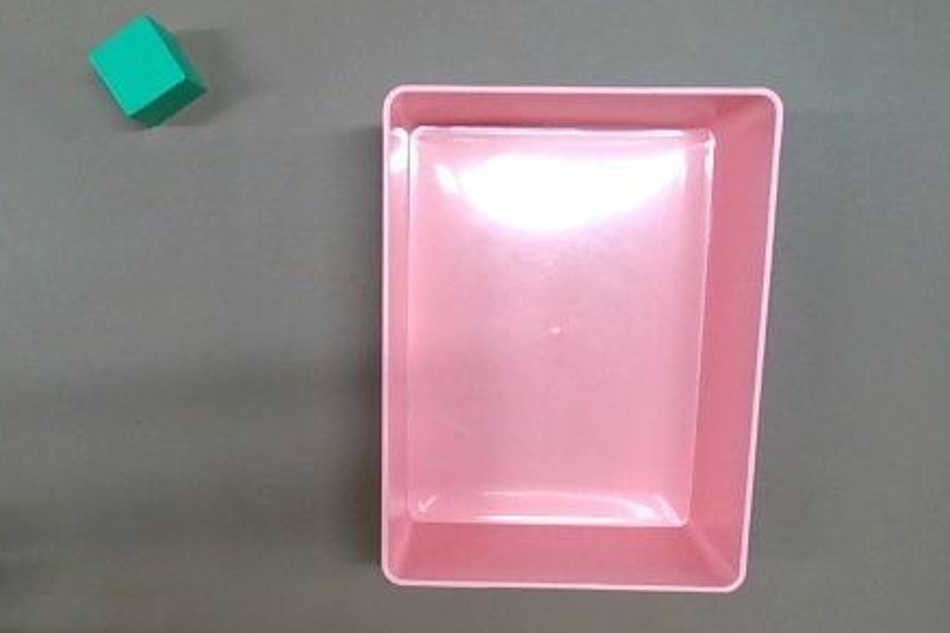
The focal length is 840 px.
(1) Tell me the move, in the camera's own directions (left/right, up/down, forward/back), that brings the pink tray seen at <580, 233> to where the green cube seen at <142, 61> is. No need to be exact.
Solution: left 304mm, then up 105mm, then back 57mm
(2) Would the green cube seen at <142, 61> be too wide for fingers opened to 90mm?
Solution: nope
